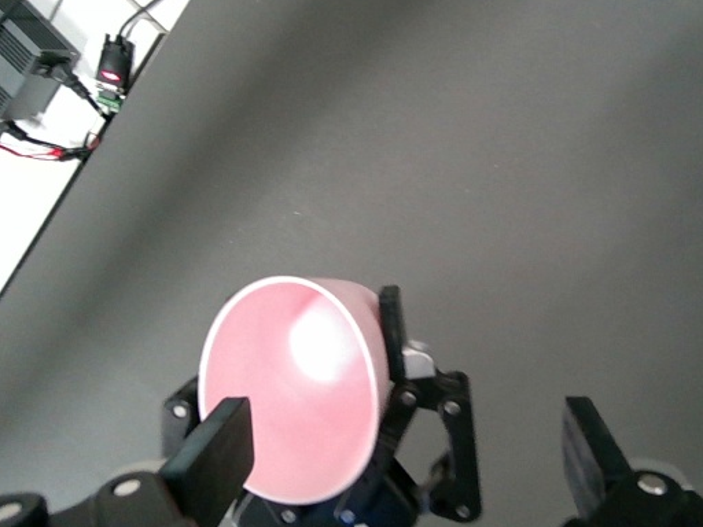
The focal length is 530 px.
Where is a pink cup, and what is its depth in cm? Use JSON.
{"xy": [293, 343], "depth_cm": 24.2}
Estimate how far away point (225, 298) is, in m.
0.70
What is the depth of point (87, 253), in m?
0.72
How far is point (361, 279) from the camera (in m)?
0.65
